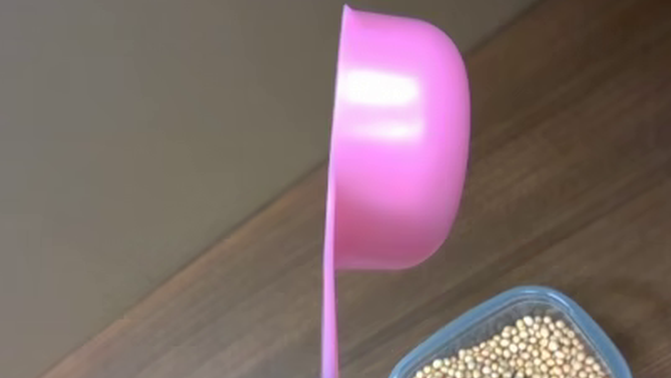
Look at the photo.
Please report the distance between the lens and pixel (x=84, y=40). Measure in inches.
18.1 inches

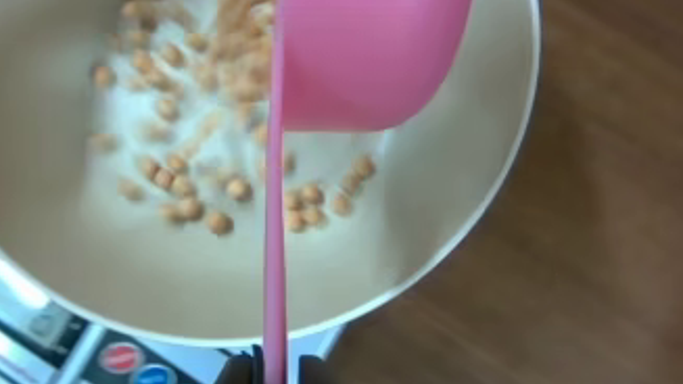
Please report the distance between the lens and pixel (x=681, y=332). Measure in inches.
11.1 inches

